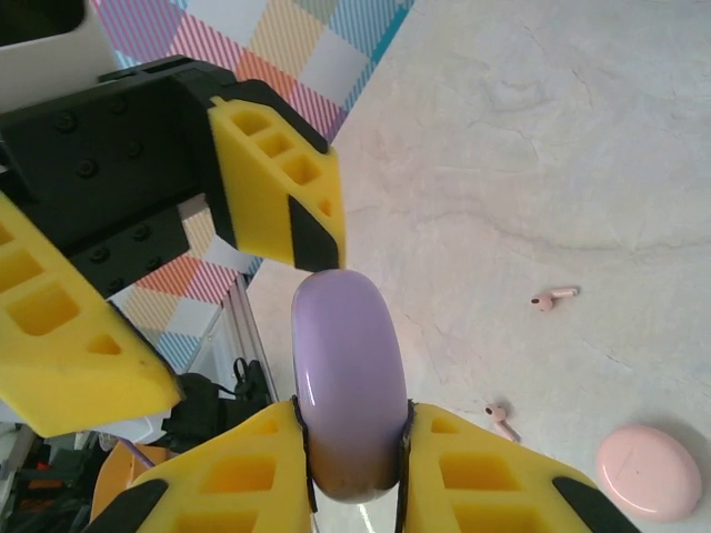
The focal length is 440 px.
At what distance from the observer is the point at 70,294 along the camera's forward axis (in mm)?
94

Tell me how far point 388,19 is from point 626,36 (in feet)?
1.365

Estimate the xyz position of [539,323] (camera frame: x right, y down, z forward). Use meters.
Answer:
(0.143, 0.042, 0.328)

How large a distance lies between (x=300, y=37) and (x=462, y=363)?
524 mm

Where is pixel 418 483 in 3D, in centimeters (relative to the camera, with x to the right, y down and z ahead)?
(0.9, 3.0, 6.0)

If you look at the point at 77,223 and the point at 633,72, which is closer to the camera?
the point at 77,223

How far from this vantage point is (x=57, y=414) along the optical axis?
0.096 m

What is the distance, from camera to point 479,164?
423mm

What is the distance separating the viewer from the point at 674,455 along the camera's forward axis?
0.753 ft

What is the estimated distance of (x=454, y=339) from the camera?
386 mm

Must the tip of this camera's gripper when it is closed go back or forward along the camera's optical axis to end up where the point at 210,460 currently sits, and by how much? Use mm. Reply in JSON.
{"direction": "back", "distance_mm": 25}

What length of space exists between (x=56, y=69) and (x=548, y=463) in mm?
162

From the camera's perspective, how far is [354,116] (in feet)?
2.118

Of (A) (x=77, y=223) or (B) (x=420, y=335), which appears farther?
(B) (x=420, y=335)

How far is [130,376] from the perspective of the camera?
0.092 meters

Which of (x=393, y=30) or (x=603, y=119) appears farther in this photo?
(x=393, y=30)

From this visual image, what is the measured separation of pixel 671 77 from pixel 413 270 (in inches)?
10.16

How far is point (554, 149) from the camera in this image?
0.362m

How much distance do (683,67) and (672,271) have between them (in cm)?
14.8

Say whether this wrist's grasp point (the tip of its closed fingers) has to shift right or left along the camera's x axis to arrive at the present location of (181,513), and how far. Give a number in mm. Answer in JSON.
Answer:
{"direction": "left", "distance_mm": 23}

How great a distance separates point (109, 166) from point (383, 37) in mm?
645

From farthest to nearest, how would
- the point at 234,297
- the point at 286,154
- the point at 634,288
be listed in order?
the point at 234,297, the point at 634,288, the point at 286,154

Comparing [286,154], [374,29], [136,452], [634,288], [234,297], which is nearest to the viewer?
[286,154]

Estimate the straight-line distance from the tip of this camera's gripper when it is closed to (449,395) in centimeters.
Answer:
30.2

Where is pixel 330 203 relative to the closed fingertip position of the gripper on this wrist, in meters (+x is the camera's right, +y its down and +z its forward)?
(-0.007, -0.054, 0.036)

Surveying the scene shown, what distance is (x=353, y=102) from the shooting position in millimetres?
721

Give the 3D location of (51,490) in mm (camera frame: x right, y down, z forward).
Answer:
(-2159, 1608, 3127)
